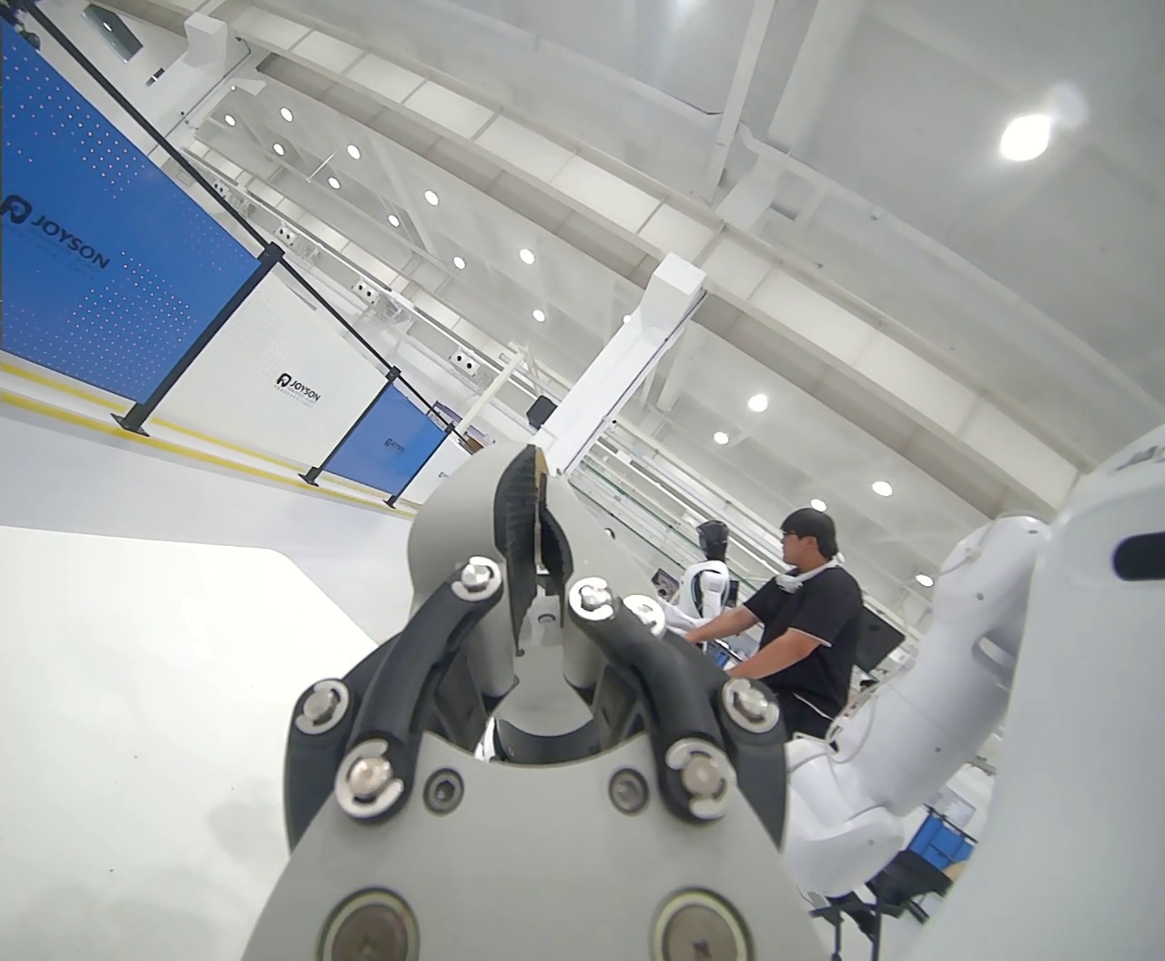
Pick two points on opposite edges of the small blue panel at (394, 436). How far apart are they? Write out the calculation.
Actual size: about 88.4 cm
Edges: (358, 483), (418, 408)
Size in the image = sqrt((418 - 358)^2 + (483 - 408)^2) = 96 px
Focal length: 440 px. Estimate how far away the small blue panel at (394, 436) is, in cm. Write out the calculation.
Distance from the camera = focal length * actual size / size in the image = 440 * 88.4 / 96 = 405.2 cm
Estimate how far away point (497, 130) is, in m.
4.267
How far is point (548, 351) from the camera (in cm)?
632.5
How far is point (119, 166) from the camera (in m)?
1.381
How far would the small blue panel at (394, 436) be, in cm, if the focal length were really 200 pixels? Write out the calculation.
Distance from the camera = focal length * actual size / size in the image = 200 * 88.4 / 96 = 184.2 cm
